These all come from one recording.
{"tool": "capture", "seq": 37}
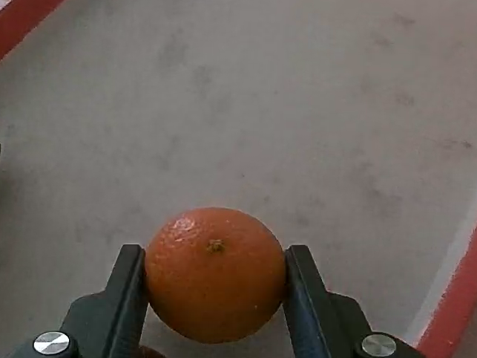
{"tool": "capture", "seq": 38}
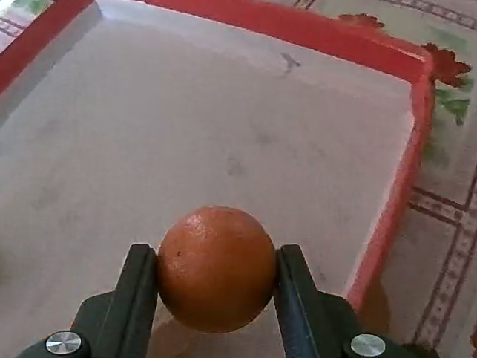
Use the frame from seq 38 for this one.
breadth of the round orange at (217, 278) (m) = 0.030
